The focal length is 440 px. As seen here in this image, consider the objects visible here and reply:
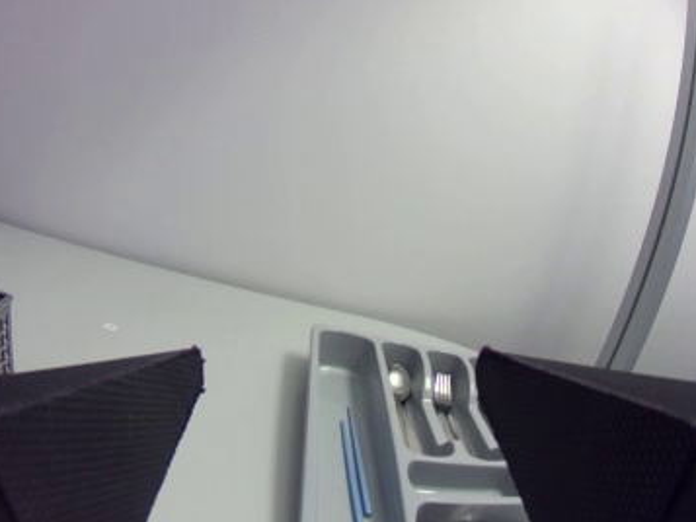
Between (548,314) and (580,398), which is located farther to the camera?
(548,314)

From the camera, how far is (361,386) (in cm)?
56.0

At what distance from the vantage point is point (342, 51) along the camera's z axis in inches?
28.14

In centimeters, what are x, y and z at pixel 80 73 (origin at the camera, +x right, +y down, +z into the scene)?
(-51.5, -35.8, 68.6)

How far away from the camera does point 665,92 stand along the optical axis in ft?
2.478

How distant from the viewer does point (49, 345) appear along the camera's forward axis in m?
0.438

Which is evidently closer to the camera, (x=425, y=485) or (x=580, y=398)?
(x=580, y=398)

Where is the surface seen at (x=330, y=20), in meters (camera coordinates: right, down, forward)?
(-0.030, -0.422, 0.697)

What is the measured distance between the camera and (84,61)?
680mm

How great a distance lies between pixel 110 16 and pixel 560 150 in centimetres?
91.3

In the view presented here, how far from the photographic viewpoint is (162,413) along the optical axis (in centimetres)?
8.1

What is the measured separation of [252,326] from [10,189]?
627 mm

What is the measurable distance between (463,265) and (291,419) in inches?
19.60

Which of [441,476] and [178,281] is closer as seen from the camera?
[441,476]

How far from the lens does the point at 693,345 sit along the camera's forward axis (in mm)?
919

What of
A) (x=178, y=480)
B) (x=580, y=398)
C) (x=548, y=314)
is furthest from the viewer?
(x=548, y=314)

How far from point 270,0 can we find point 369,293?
22.57 inches

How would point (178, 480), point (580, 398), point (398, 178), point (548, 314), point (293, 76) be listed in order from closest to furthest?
point (580, 398), point (178, 480), point (293, 76), point (398, 178), point (548, 314)

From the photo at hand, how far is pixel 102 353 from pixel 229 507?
0.263 meters

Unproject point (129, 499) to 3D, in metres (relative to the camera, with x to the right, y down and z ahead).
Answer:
(-0.040, 0.045, 0.066)

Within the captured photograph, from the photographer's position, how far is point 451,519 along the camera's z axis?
1.104ft

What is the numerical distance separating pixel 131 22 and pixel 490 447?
2.919 feet

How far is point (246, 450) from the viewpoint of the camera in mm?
394
